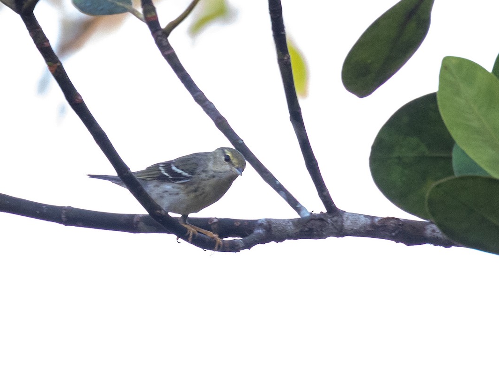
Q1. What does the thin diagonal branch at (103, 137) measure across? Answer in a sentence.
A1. Width-wise, the thin diagonal branch at (103, 137) comes in at 0.010 m.

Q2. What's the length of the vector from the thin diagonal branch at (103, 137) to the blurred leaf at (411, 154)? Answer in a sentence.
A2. The thin diagonal branch at (103, 137) and the blurred leaf at (411, 154) are 0.243 m apart.

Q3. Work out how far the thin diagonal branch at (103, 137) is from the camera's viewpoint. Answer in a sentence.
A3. The distance from the camera to the thin diagonal branch at (103, 137) comes out to 0.682 m.

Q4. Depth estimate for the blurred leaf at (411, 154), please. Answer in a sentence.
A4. The blurred leaf at (411, 154) lies at roughly 0.629 m from the camera.

